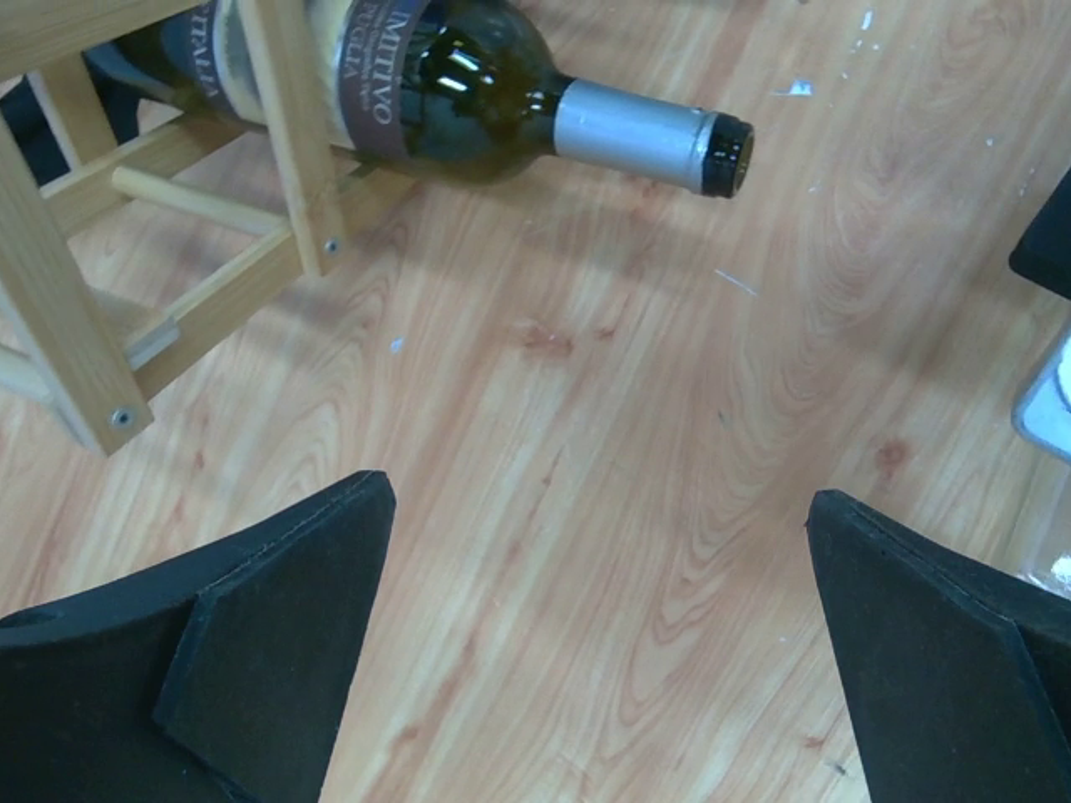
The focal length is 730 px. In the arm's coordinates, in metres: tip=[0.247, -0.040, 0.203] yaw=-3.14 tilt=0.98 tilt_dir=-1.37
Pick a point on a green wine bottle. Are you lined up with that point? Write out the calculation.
Green wine bottle: pixel (454, 104)
Where the gripper would land, going straight down: (718, 481)
Gap right in the image ≈ -0.081 m
Gap up in the image ≈ 0.135 m
Image right, in the arm's axes = (cos(yaw), sin(yaw)) = (cos(-3.14), sin(-3.14)) = (-1.000, -0.002)
Image up, in the arm's axes = (-sin(yaw), cos(yaw)) = (0.002, -1.000)
Move = gap right × image right + gap up × image up = -0.081 × (-1.000, -0.002) + 0.135 × (0.002, -1.000) = (0.081, -0.135) m
Goal = tip + move = (0.247, -0.040) + (0.081, -0.135) = (0.328, -0.175) m
Distance to move = √(0.081² + (-0.135)²) = 0.157 m
Lined up (within 0.02 m)? 0.157 ≥ 0.02, so no
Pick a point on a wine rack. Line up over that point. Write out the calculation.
Wine rack: pixel (102, 352)
Where the gripper would land, going straight down: (718, 481)
Gap right in the image ≈ -0.156 m
Gap up in the image ≈ 0.036 m
Image right, in the arm's axes = (cos(yaw), sin(yaw)) = (cos(-3.14), sin(-3.14)) = (-1.000, -0.002)
Image up, in the arm's axes = (-sin(yaw), cos(yaw)) = (0.002, -1.000)
Move = gap right × image right + gap up × image up = -0.156 × (-1.000, -0.002) + 0.036 × (0.002, -1.000) = (0.156, -0.036) m
Goal = tip + move = (0.247, -0.040) + (0.156, -0.036) = (0.403, -0.076) m
Distance to move = √(0.156² + (-0.036)²) = 0.160 m
Lined up before the move (within 0.02 m)? 0.160 ≥ 0.02, so no
